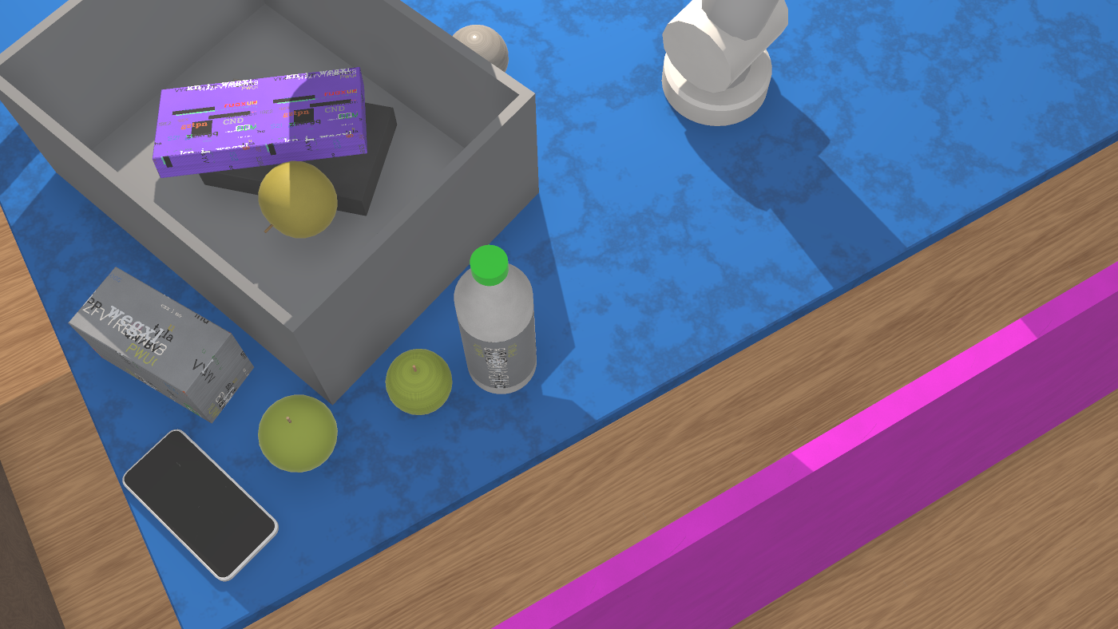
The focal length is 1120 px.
Question: Checking: how far is the phone at 200,504 from my camera right now?
Answer: 100.2 centimetres

Question: Checking: how far is the bottle at 497,322 from my camera right now?
Answer: 91.5 centimetres

Question: Checking: how far is point 992,216 from my camera right now?
Answer: 201.7 centimetres

Question: Checking: how far is the box at 163,344 from my camera right now?
Answer: 98.6 centimetres

Question: Checking: how far is point 158,460 from my camera right now?
Answer: 101.9 centimetres

Question: Checking: how far is point 506,48 from my camera right now?
Answer: 116.8 centimetres

